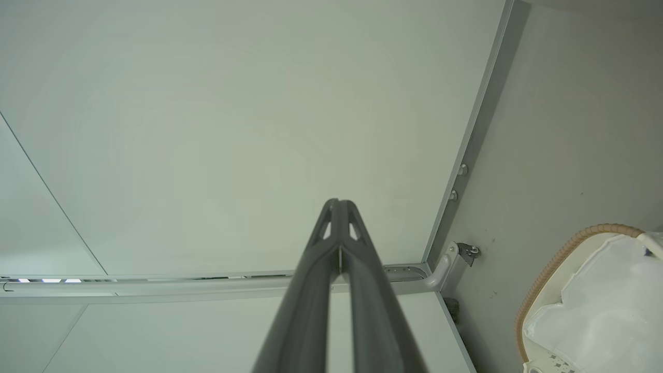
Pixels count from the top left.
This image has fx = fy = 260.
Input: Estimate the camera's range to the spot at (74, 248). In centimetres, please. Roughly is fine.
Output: 77 centimetres
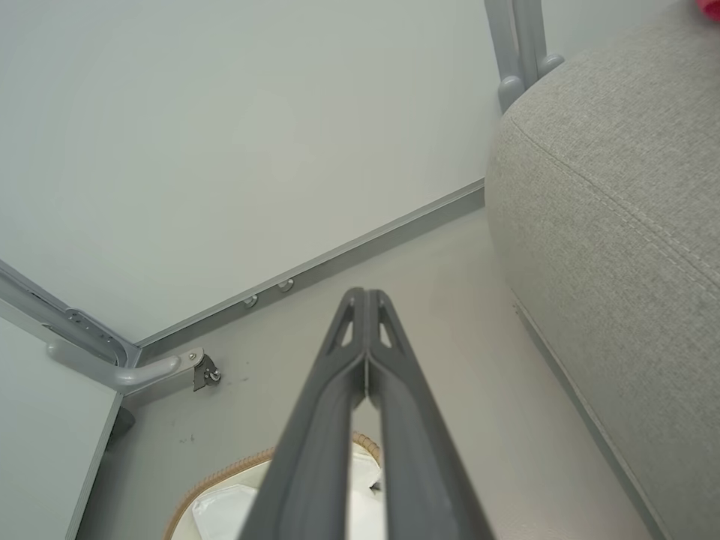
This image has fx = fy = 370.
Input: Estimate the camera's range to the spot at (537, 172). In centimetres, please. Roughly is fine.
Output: 30 centimetres
